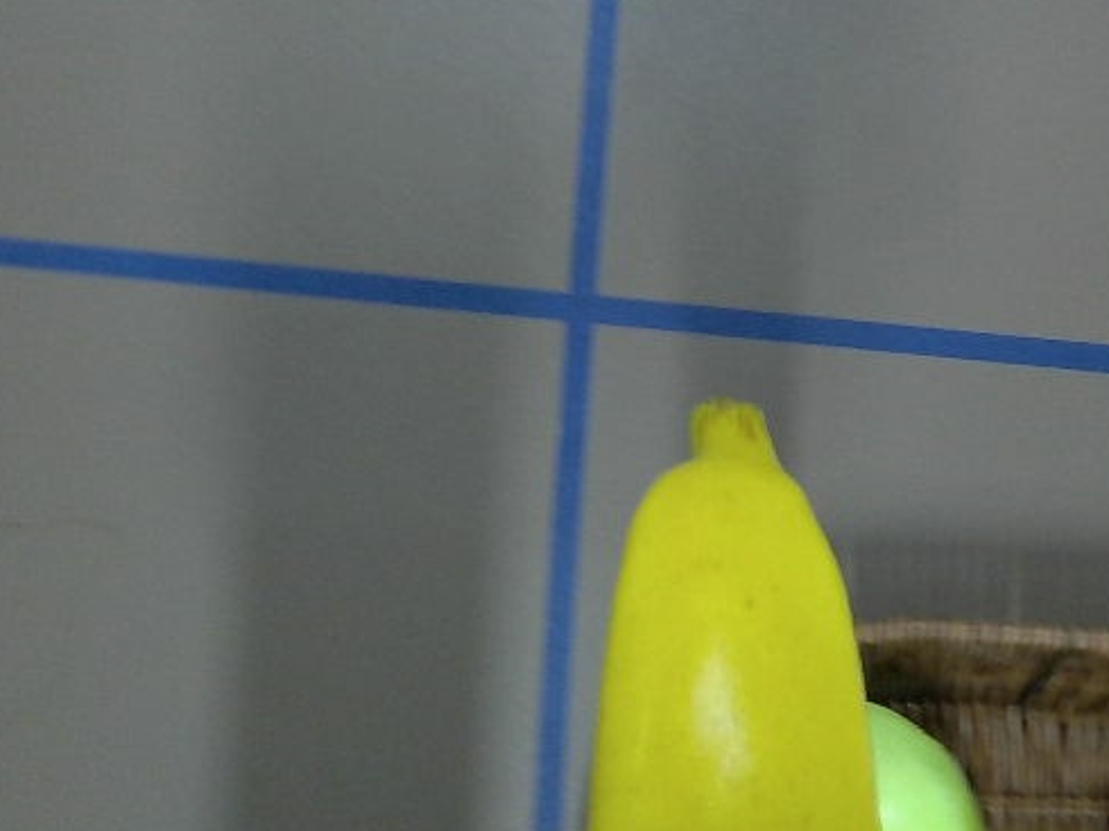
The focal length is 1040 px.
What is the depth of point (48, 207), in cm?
38.5
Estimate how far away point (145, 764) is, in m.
0.377
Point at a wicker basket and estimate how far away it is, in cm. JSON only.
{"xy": [1071, 725], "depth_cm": 36.2}
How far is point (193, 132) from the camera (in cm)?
38.5
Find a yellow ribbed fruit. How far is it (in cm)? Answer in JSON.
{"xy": [734, 748], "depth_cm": 12.2}
